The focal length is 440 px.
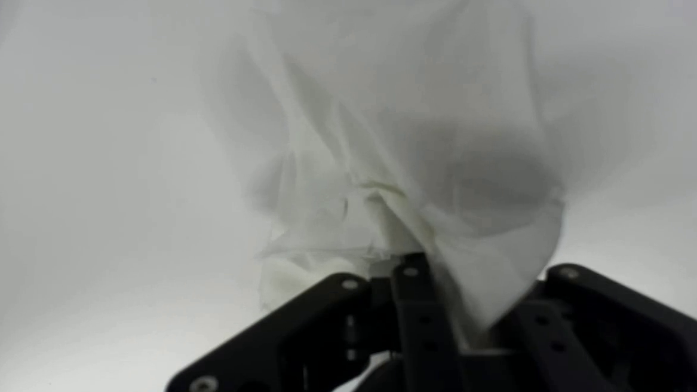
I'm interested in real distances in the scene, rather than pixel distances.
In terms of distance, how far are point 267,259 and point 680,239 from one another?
15.7 cm

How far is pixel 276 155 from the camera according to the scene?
6.99 inches

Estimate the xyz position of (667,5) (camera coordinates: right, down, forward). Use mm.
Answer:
(95, -57, 133)

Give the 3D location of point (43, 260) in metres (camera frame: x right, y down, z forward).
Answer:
(-0.163, 0.035, 0.232)

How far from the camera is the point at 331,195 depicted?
0.561 feet

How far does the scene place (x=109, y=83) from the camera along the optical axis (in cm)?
18.4

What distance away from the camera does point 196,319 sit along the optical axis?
8.66 inches

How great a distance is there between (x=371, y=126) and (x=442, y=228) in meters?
0.044

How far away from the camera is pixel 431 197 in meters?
0.156

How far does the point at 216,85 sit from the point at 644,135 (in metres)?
0.154

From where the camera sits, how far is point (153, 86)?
180 millimetres

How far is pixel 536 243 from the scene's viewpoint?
0.498ft

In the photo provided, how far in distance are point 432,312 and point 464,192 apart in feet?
0.212

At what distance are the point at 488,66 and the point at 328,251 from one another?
0.089 m

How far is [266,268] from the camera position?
0.643 feet

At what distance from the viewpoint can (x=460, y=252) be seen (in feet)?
0.475

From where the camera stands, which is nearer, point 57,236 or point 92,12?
point 92,12

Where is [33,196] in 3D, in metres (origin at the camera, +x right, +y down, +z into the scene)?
(-0.158, 0.000, 0.218)

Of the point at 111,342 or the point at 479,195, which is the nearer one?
the point at 479,195

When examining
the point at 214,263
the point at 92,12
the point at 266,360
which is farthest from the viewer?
the point at 214,263

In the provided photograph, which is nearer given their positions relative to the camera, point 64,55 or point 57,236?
point 64,55

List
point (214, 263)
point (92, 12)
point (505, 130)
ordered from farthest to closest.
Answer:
1. point (214, 263)
2. point (92, 12)
3. point (505, 130)

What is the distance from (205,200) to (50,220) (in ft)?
0.304
